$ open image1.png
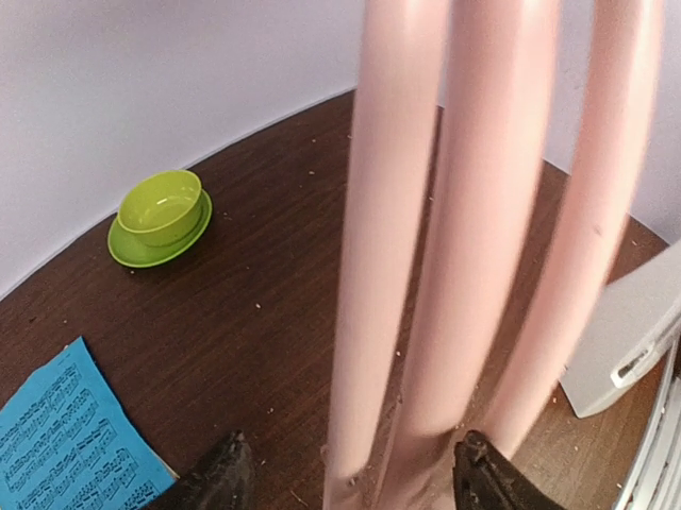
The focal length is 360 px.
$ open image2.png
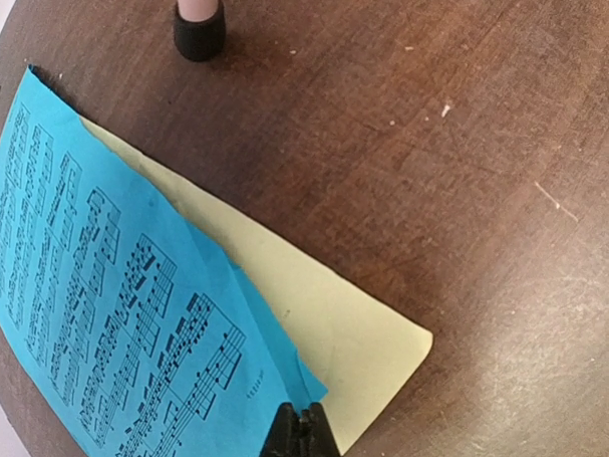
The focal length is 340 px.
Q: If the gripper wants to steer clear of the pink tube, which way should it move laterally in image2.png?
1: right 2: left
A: 1
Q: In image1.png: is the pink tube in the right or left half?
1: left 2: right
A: 2
